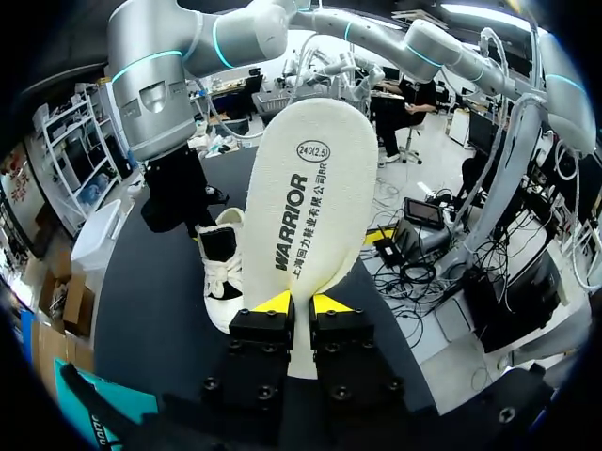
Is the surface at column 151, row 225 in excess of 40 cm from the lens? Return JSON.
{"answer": false}
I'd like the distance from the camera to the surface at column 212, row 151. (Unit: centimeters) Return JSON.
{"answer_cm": 122.4}
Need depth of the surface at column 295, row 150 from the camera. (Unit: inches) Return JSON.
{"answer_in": 3.8}
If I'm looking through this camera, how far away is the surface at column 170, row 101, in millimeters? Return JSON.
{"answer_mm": 155}
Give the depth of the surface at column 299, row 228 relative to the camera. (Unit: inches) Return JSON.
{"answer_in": 4.2}
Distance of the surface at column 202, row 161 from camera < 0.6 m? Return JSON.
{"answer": false}
